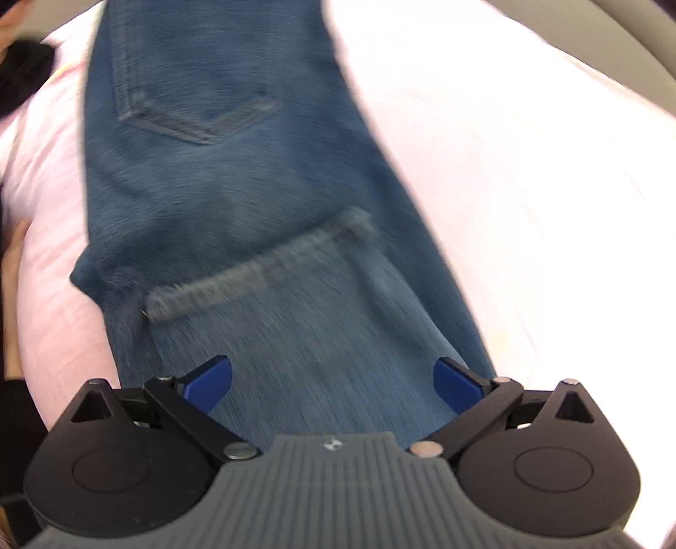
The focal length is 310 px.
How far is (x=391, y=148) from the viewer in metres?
0.26

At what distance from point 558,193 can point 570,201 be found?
2.1 centimetres

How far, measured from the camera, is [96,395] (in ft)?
0.23

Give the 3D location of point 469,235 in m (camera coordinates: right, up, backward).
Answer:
(0.107, 0.040, -0.241)

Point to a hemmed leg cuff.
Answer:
(258, 270)

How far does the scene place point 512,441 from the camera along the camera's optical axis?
54 millimetres

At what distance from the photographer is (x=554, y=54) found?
0.45 meters

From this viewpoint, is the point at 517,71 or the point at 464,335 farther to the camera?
the point at 517,71

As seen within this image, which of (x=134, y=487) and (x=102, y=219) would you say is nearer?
(x=134, y=487)

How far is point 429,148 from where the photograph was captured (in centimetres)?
27.2

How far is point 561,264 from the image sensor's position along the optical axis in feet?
0.82

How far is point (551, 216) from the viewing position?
269 millimetres

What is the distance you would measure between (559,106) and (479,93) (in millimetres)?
191

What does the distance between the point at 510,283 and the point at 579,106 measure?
0.47 meters

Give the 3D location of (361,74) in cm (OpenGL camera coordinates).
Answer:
(2.6, 24.3, -30.6)

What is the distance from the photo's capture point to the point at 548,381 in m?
0.21

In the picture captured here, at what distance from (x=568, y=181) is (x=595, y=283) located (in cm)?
13.6

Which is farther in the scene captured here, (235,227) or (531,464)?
(235,227)
